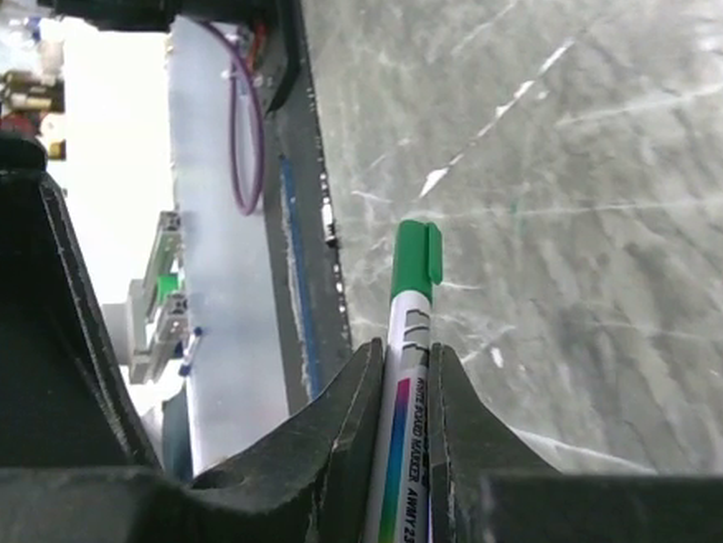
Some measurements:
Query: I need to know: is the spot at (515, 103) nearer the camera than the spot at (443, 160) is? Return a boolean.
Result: True
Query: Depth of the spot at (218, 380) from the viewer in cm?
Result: 70.1 cm.
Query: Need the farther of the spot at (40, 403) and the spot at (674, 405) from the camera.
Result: The spot at (674, 405).
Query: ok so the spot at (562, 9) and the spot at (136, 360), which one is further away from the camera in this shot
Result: The spot at (136, 360).
